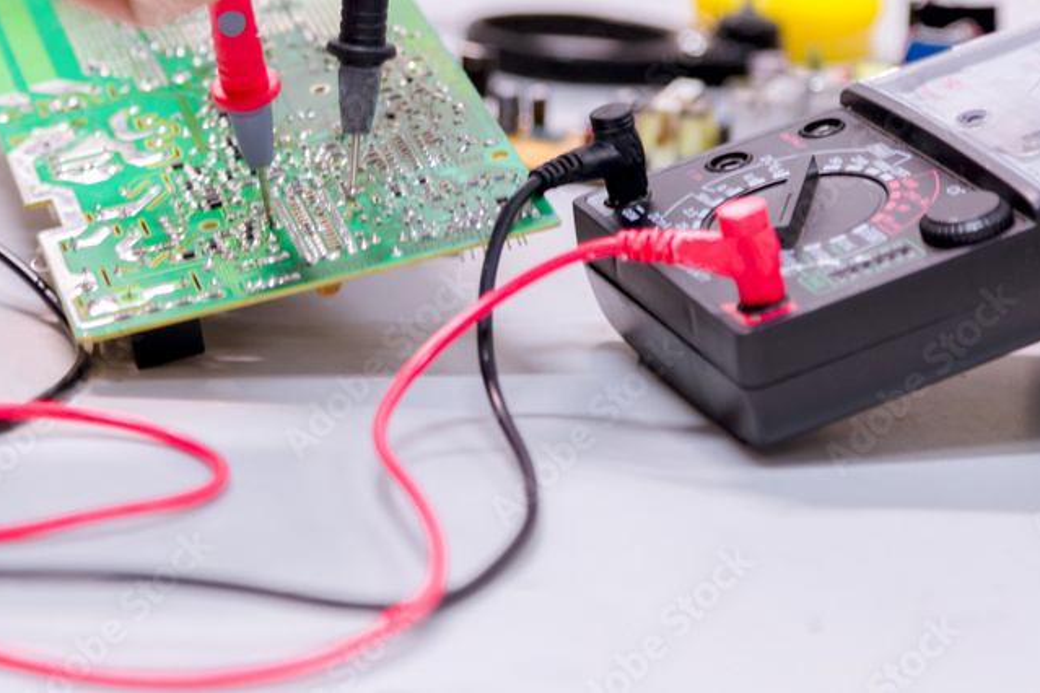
Estimate the camera's range to the black connector plug at pixel [606, 161].
[a] 630 mm
[b] 1297 mm
a
I want to know how far the green circuit board at pixel [189, 165] is from the black connector plug at pixel [606, 161].
[a] 294 mm
[b] 611 mm
[c] 141 mm
c
